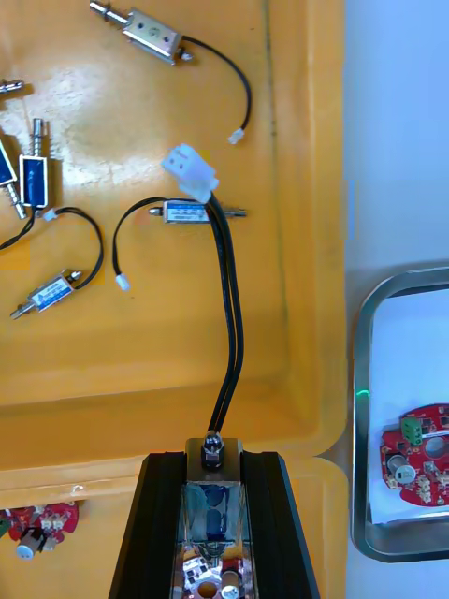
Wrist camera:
farther object (point (243, 64) | point (376, 331)):
point (376, 331)
point (270, 386) camera distance (mm):
273
estimated depth of point (95, 22) (mm):
211
